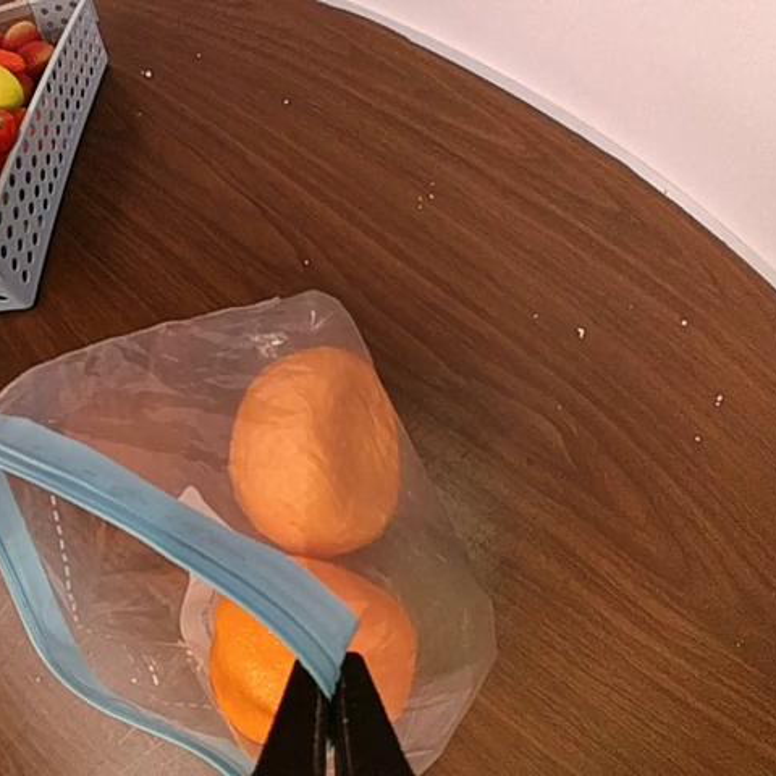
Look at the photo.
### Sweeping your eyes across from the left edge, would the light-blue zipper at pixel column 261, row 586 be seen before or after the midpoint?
Before

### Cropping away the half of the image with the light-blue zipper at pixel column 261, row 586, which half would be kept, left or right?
Right

